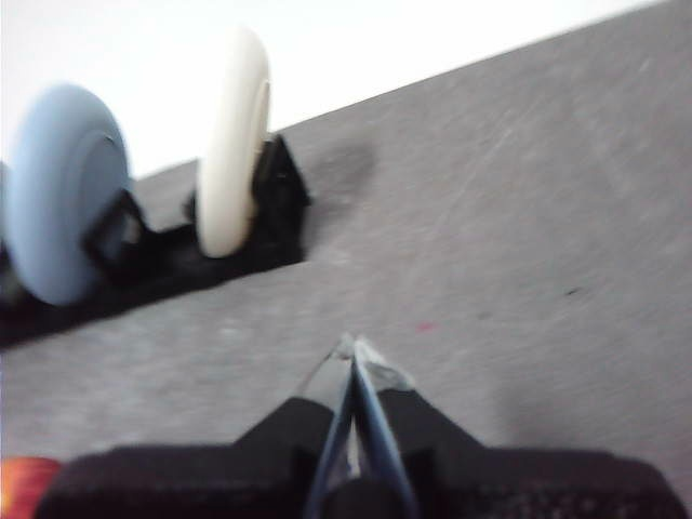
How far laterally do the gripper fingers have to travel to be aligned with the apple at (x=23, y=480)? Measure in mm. Left 155 mm.
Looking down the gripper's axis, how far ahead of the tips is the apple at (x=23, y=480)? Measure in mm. 59 mm.
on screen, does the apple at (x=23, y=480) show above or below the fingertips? Below.
